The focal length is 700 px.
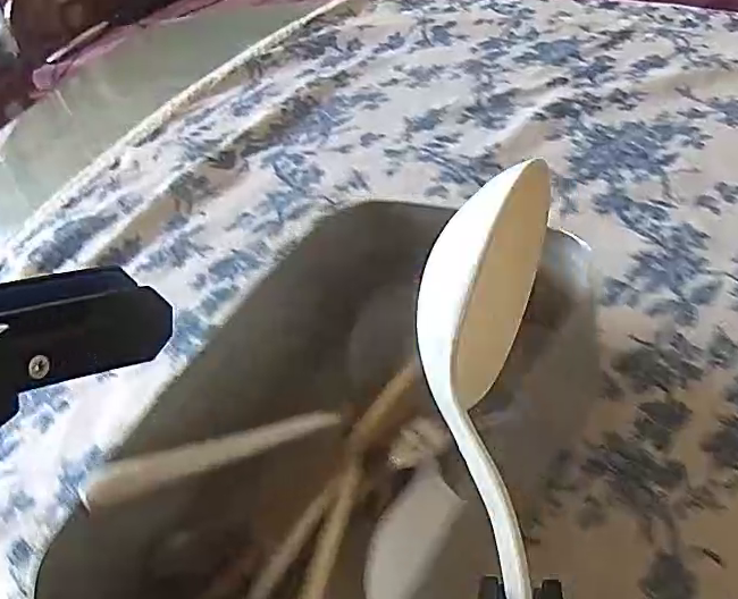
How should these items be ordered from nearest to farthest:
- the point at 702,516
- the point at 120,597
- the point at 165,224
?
the point at 702,516 → the point at 120,597 → the point at 165,224

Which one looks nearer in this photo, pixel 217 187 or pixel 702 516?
pixel 702 516

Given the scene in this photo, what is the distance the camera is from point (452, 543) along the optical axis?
167mm

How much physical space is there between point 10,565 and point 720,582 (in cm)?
29.0

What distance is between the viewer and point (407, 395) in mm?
256

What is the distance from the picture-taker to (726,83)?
0.432 m

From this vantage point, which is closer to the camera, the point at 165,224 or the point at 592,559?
the point at 592,559

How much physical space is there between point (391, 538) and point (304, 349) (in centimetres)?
10.0

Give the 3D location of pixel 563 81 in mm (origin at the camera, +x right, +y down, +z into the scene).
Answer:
(131, -160, 472)

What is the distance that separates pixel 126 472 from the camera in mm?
223

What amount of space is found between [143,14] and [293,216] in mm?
1543

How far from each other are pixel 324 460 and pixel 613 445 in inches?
4.29

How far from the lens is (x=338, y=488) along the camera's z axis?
25.6 centimetres

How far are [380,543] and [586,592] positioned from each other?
70mm

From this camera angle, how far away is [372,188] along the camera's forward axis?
41.4 cm

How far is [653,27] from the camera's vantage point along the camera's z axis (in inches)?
20.89

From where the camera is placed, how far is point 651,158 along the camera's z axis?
37.4cm

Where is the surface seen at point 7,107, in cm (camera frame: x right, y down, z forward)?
(-98.6, -54.8, 166.2)

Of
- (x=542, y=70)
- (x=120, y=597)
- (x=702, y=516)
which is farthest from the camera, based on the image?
(x=542, y=70)

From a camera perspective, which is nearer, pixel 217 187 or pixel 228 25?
pixel 217 187

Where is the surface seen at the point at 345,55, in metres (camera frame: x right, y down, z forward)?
(-0.029, -0.224, 0.616)

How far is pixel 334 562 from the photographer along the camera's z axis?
0.761ft

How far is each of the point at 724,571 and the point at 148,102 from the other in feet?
2.189
